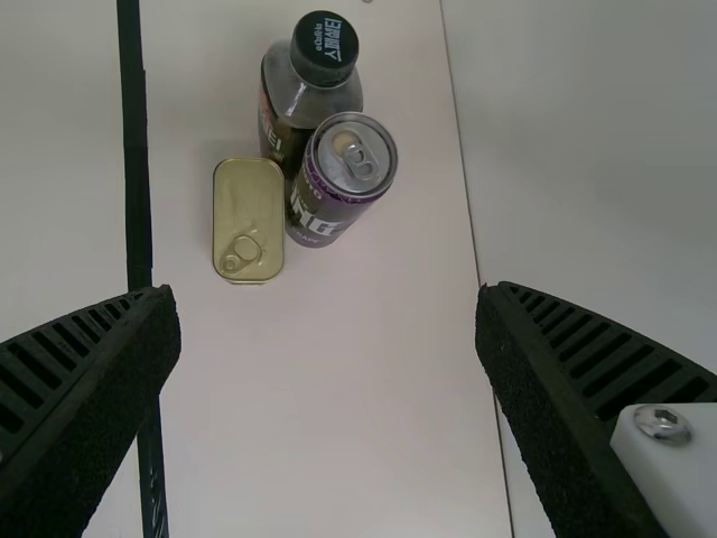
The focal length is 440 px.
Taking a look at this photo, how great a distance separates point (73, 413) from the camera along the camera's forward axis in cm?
7.0

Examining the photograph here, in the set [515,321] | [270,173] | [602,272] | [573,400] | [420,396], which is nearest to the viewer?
[573,400]

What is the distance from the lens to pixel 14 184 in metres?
0.346

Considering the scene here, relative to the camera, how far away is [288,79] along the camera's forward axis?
278 mm

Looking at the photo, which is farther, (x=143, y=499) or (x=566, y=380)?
(x=143, y=499)

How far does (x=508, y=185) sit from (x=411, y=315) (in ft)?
0.485

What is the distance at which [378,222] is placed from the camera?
42.4 centimetres

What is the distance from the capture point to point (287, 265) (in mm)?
394

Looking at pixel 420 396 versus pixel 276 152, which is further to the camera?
pixel 420 396

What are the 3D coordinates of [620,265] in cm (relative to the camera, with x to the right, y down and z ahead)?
(17.2, -0.2, 28.9)

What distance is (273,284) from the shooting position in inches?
15.30

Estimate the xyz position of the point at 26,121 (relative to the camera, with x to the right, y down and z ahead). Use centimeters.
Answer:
(-27.2, -12.0, 35.5)

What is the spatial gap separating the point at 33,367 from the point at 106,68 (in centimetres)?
38.8

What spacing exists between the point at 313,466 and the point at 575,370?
1.118 feet

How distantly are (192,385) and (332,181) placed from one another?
0.214m

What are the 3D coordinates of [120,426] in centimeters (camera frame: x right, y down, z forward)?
(-4.7, 3.1, 8.5)

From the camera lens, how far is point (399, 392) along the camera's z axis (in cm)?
40.4

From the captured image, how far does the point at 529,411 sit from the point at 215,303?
329 mm

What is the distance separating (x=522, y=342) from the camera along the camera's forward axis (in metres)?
0.087

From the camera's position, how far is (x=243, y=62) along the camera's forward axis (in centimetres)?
41.1

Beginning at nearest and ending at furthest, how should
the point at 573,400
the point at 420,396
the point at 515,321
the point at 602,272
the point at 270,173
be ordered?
1. the point at 573,400
2. the point at 515,321
3. the point at 602,272
4. the point at 270,173
5. the point at 420,396

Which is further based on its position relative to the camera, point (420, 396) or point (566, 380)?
point (420, 396)

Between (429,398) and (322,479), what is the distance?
12.0 centimetres
